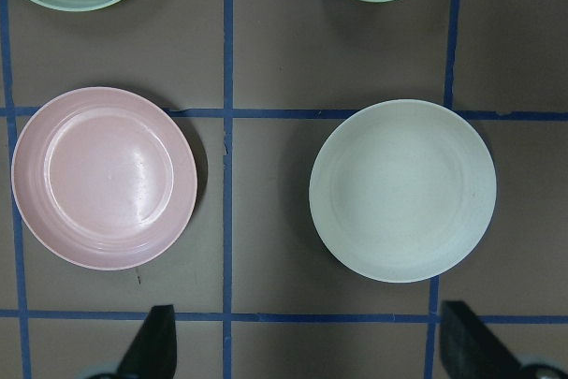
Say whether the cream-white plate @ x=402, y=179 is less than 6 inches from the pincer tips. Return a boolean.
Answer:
False
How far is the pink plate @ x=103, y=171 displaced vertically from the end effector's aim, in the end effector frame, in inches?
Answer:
Up 0.2 inches.
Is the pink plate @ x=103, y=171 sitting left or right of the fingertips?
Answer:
Left.
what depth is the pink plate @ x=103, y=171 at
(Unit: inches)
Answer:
~19.5 inches.
